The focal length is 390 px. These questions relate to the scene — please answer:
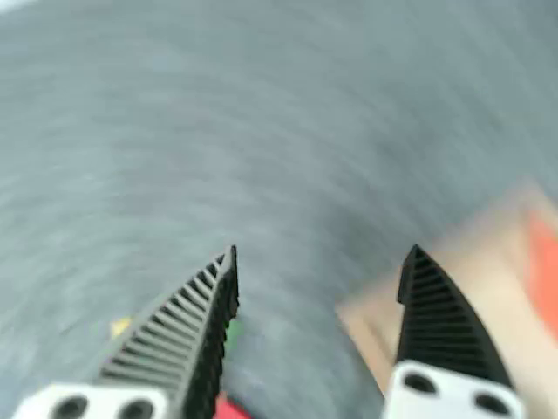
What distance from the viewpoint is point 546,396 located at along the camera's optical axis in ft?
0.59

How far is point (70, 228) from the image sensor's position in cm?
25.4

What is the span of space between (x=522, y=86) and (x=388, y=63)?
74mm

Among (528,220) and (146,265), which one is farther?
(146,265)

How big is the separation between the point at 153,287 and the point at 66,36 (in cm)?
21.1

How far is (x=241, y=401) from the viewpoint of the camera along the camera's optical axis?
0.20 metres

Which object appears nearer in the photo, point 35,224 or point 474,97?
point 474,97

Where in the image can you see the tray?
(475, 253)

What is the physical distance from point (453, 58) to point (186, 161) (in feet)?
0.56

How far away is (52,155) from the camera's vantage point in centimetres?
27.3

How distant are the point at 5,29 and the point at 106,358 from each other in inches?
13.73

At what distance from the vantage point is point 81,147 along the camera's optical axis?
269 mm

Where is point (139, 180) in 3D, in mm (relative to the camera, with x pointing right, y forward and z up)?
(-89, 253, 19)

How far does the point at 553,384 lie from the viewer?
181mm

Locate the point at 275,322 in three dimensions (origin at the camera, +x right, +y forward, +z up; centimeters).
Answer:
(-0.1, 21.3, -6.0)

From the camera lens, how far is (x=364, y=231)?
21.7cm

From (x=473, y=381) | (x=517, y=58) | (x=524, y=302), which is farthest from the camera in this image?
(x=517, y=58)

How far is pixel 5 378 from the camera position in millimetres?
231
